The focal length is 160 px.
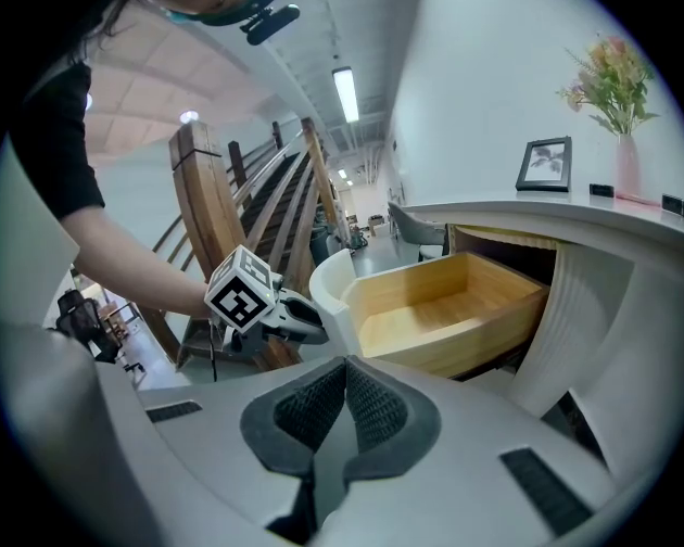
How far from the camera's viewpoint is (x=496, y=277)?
24.3cm

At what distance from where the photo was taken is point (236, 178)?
2.40 m

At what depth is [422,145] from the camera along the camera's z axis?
1349 mm

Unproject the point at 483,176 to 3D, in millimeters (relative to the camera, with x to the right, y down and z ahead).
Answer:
(790, -550, 664)

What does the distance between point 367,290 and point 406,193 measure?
9.442ft

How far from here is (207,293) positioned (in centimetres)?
17.3

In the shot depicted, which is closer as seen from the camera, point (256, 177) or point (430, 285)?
point (430, 285)

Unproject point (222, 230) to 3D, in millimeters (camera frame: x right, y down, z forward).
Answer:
(-437, -156, 515)

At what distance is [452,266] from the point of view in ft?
1.10

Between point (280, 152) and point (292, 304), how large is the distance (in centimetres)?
137.0

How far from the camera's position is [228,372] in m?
1.02

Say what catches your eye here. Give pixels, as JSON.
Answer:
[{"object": "pink vase", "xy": [624, 169]}]

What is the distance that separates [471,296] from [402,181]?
3.07 m

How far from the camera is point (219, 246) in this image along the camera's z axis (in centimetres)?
50.2

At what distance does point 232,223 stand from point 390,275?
61.6cm

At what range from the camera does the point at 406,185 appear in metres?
2.47

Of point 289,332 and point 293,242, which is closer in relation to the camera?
point 289,332
